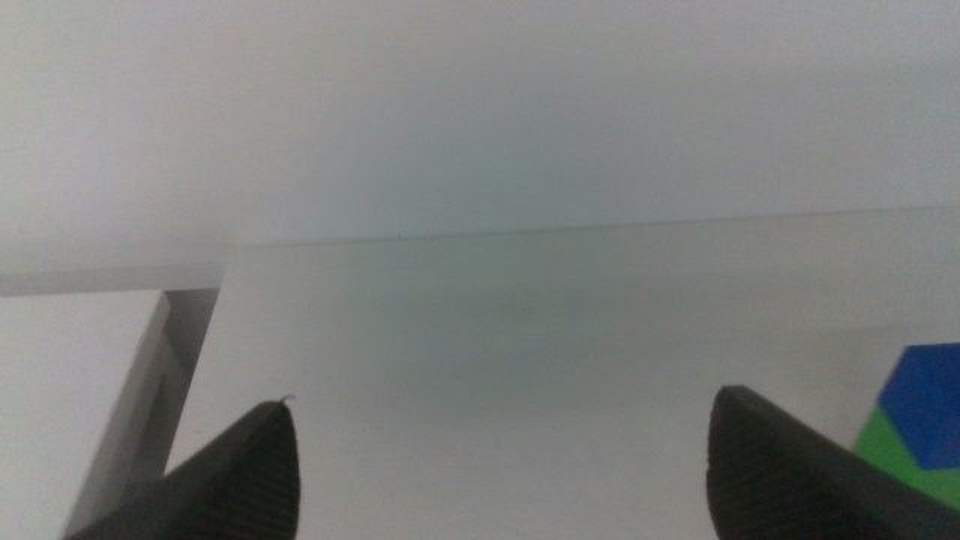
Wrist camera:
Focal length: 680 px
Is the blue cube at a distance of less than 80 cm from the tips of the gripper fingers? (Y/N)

Y

